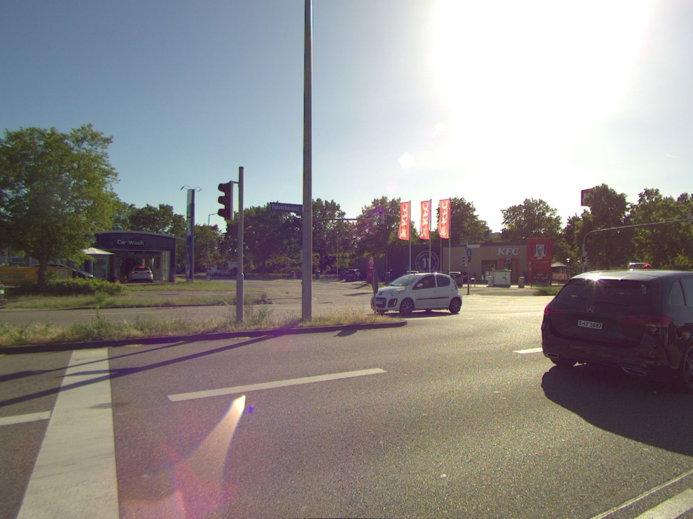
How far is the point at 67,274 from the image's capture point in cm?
2265

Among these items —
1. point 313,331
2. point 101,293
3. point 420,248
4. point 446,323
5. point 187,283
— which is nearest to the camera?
point 313,331

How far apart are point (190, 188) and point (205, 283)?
857 centimetres

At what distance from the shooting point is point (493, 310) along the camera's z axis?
49.2ft

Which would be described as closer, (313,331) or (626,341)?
(626,341)

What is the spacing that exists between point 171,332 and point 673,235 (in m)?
62.7

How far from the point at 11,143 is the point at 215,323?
60.9 ft

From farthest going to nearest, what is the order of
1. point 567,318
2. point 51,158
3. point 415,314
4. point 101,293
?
point 51,158, point 101,293, point 415,314, point 567,318

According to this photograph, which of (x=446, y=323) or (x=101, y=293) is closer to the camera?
(x=446, y=323)

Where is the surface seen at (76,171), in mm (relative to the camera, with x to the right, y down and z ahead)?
(-12976, -4059, 20388)

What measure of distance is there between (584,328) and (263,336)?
5651 millimetres

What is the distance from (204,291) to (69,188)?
29.2ft

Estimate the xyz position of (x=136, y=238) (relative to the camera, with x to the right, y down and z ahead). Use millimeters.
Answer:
(-17963, -1754, 36287)

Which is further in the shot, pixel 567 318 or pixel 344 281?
pixel 344 281

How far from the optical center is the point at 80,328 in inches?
299

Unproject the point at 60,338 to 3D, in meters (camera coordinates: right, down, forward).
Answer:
(-4.94, 1.32, 7.30)

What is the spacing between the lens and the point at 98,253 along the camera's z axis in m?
33.8

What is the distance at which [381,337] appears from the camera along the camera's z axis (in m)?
8.52

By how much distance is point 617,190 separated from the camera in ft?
156

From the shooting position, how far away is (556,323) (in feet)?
18.8

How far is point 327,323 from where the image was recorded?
388 inches

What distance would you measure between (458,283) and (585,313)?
35.6 ft

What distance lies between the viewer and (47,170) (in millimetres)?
20697
